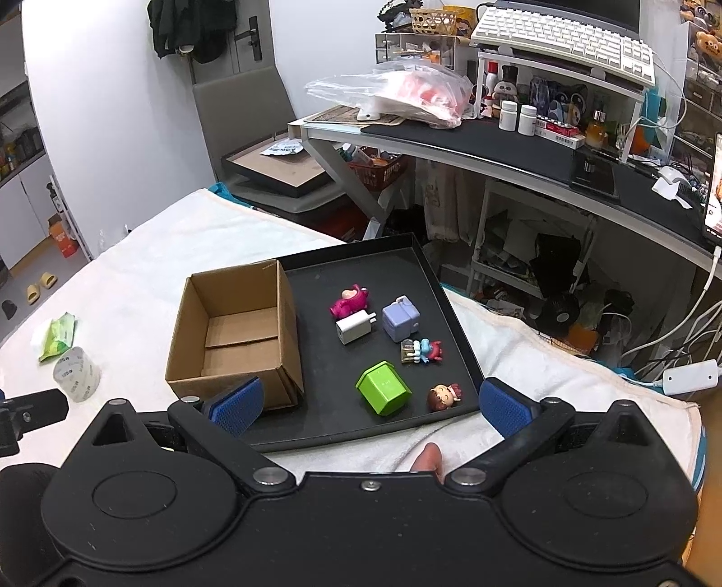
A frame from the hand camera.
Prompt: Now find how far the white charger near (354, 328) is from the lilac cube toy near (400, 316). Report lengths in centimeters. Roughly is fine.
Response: Best guess: 7 centimeters.

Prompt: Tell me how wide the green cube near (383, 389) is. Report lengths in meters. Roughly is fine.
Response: 0.05 meters wide.

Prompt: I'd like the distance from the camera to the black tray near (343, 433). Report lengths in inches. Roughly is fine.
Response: Roughly 14 inches from the viewpoint.

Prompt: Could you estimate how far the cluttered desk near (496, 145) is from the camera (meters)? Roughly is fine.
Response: Maybe 0.46 meters.

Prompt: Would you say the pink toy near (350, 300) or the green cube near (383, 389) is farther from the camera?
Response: The pink toy is deeper.

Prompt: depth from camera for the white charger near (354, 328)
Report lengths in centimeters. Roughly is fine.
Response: Close to 47 centimeters.

